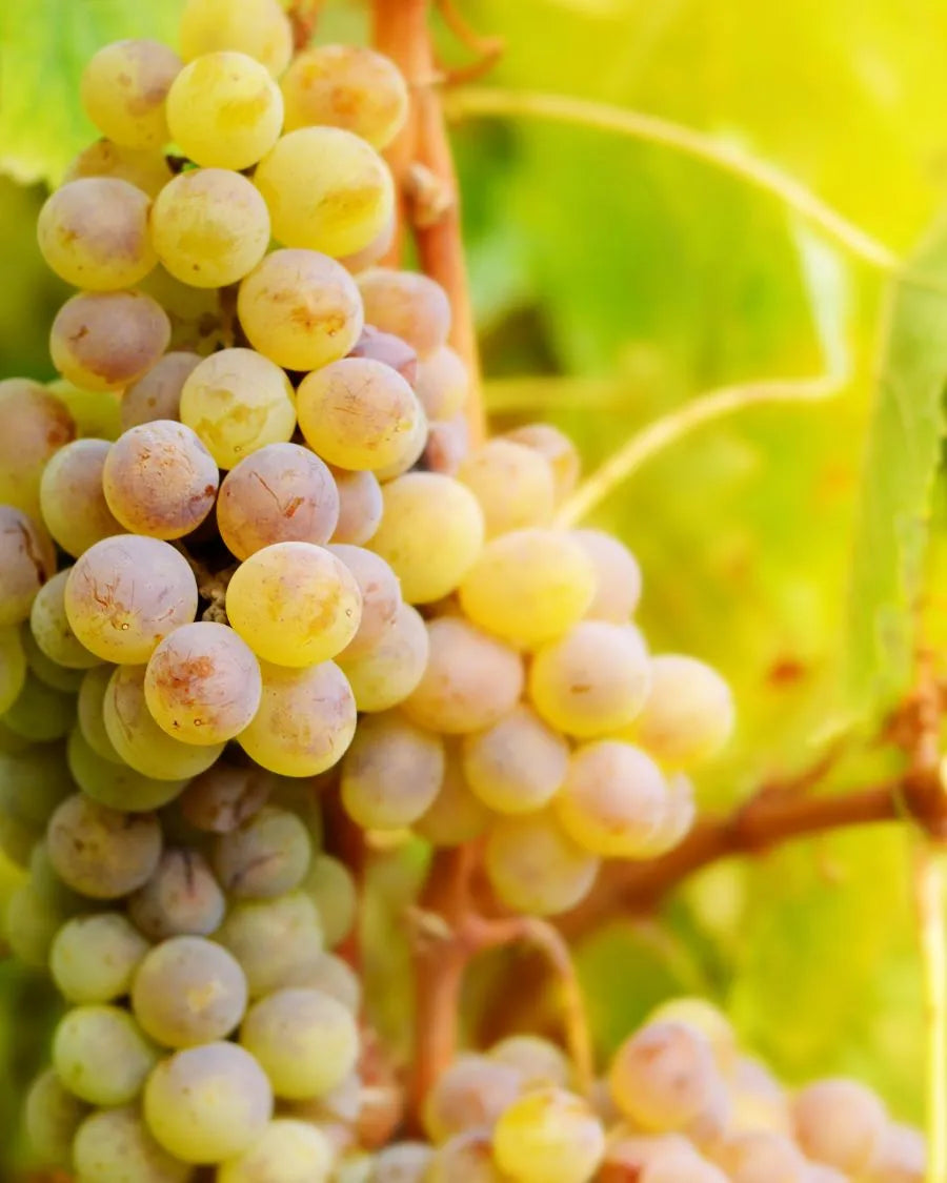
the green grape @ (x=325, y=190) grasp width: 1.4 centimeters
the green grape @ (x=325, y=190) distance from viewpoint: 23.1 centimeters
